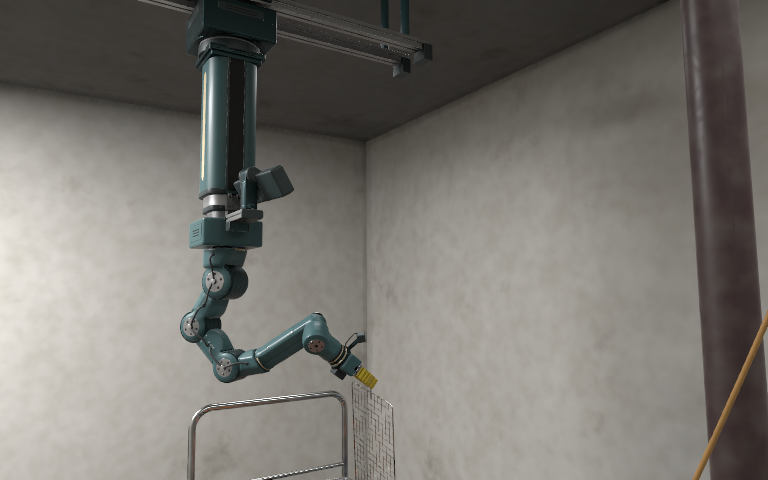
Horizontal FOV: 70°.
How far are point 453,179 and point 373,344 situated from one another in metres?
1.43

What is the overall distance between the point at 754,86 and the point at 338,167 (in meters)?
2.74

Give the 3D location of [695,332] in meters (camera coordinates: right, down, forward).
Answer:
(1.183, 0.351, 2.084)

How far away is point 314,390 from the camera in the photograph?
387.2cm

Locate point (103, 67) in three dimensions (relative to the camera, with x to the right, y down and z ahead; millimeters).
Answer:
(-1454, -894, 2845)

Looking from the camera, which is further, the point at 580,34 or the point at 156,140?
the point at 156,140

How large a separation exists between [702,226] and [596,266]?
6.120ft

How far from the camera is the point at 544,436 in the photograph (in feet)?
8.77

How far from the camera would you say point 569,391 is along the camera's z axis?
2559mm

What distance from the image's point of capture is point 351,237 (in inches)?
162.91

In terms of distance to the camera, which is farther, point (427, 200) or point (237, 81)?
point (427, 200)

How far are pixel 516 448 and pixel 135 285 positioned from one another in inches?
93.45

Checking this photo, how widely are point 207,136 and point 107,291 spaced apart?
6.687 ft

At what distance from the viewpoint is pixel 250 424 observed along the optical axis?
361.0 cm

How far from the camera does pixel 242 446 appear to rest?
3570mm

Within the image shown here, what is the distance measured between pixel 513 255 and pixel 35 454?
2792 mm

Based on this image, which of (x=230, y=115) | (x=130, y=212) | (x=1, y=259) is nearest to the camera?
(x=230, y=115)

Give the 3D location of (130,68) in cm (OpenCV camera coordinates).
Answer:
(-132.1, -89.4, 286.0)

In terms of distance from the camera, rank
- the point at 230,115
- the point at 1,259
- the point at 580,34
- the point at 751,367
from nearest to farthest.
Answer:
the point at 751,367 < the point at 230,115 < the point at 580,34 < the point at 1,259

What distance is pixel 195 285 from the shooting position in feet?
11.48

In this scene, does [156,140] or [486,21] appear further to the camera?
[156,140]

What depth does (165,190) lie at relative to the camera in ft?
11.32

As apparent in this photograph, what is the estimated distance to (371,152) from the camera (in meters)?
4.20
